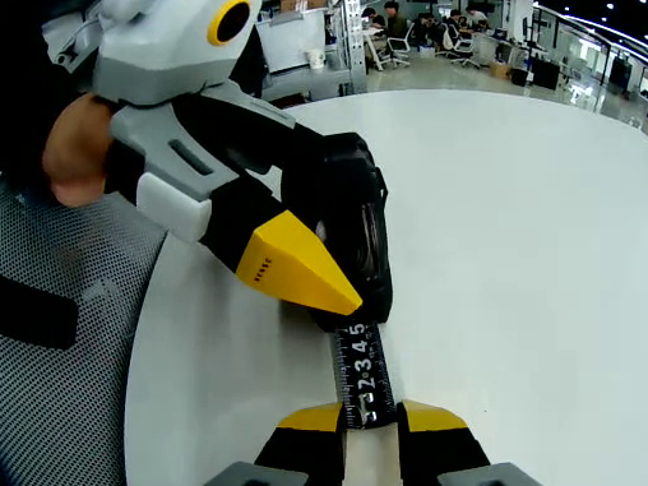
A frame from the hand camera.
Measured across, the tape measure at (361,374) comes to 1 in.
